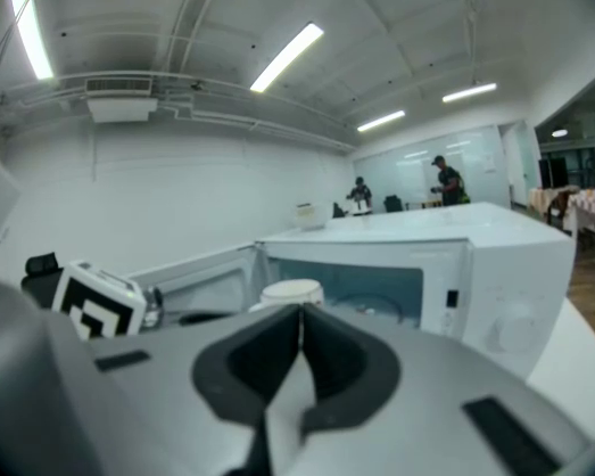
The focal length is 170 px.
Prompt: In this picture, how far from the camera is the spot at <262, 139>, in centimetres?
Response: 335.2 centimetres

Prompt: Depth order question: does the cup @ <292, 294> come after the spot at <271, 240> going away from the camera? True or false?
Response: false

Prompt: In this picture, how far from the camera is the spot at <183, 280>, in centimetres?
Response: 25.3 centimetres

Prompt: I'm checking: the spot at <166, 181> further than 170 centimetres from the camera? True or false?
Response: true

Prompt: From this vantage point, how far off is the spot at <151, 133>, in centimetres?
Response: 202.5 centimetres

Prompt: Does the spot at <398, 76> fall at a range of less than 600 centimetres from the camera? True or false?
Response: true

